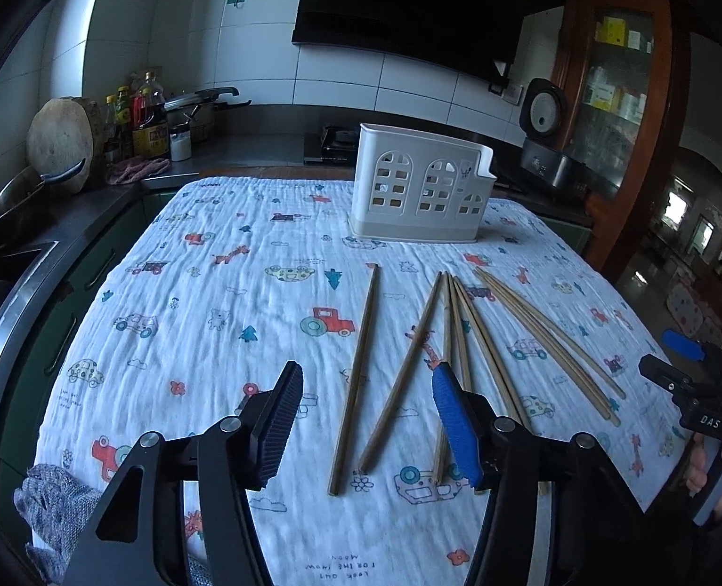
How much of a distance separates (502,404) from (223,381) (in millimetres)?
218

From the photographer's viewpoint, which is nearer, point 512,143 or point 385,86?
point 385,86

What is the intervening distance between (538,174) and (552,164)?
78 mm

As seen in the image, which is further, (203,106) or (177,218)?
(203,106)

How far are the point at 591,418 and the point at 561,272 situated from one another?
0.919 ft

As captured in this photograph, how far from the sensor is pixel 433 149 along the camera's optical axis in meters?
0.306

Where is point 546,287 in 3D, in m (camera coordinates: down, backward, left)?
(-0.009, -0.350, -0.261)

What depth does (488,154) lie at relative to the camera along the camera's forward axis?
1.196ft

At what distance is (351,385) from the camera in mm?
201

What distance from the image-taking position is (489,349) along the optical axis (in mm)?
243

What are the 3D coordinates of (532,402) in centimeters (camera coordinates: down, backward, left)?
(9.3, -20.4, -14.5)

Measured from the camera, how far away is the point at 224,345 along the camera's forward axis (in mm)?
214

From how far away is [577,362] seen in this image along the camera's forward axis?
0.237 metres

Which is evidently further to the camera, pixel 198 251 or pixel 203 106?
pixel 203 106

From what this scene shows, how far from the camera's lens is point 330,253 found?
1.111 feet

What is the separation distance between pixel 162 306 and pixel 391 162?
0.964 feet

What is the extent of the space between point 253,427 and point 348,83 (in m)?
1.203

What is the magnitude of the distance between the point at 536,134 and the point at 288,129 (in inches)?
41.55

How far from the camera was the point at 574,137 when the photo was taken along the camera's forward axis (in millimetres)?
957

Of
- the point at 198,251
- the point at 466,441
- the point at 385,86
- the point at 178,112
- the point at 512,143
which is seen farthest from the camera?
the point at 512,143

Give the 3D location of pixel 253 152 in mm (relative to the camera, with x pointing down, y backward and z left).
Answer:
(-401, -721, 308)

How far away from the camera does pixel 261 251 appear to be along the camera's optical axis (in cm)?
32.6

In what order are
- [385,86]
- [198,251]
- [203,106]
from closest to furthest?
[198,251], [203,106], [385,86]
